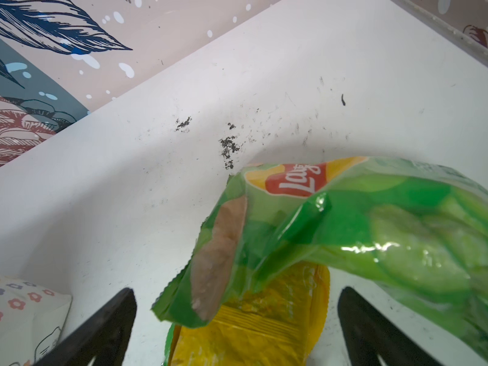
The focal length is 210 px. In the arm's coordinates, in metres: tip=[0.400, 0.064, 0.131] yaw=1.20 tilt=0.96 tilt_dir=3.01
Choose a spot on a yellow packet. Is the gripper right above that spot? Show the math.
Yellow packet: at (266, 328)
Spot straight below the gripper: (267, 294)
Error right in the image ≈ -0.001 m
Error up in the image ≈ -0.019 m
Image right, in the arm's axes = (cos(yaw), sin(yaw)) = (cos(1.20), sin(1.20)) = (0.362, 0.932)
Image up, in the arm's axes = (-sin(yaw), cos(yaw)) = (-0.932, 0.362)
Move = error right · image right + error up · image up = -0.001 · (0.362, 0.932) + (-0.019) · (-0.932, 0.362) = (0.017, -0.008) m
New position = tip + move = (0.400, 0.064) + (0.017, -0.008) = (0.417, 0.056) m
Length of the move = √(0.017² + (-0.008)²) = 0.019 m
Lined up (within 0.02 m)? 0.019 < 0.02, so yes
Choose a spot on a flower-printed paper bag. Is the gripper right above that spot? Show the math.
Flower-printed paper bag: at (5, 315)
Spot straight below the gripper: (267, 294)
Error right in the image ≈ -0.253 m
Error up in the image ≈ -0.019 m
Image right, in the arm's axes = (cos(yaw), sin(yaw)) = (cos(1.20), sin(1.20)) = (0.362, 0.932)
Image up, in the arm's axes = (-sin(yaw), cos(yaw)) = (-0.932, 0.362)
Move = error right · image right + error up · image up = -0.253 · (0.362, 0.932) + (-0.019) · (-0.932, 0.362) = (-0.074, -0.243) m
New position = tip + move = (0.400, 0.064) + (-0.074, -0.243) = (0.326, -0.179) m
Length of the move = √((-0.074)² + (-0.243)²) = 0.254 m
Lined up (within 0.02 m)? 0.254 ≥ 0.02, so no
